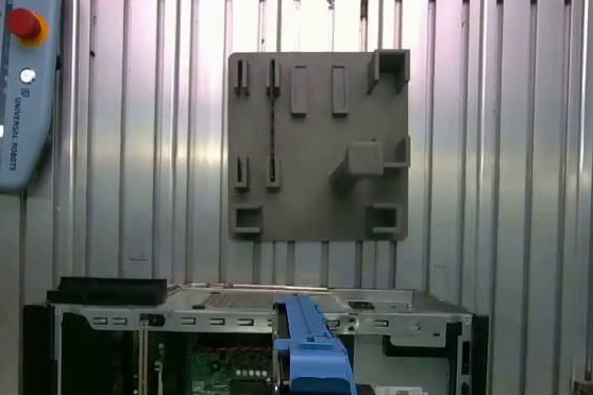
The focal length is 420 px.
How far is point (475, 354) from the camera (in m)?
0.33
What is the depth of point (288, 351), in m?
0.15
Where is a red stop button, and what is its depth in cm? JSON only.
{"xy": [23, 23], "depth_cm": 43.3}
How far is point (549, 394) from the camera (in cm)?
49.7
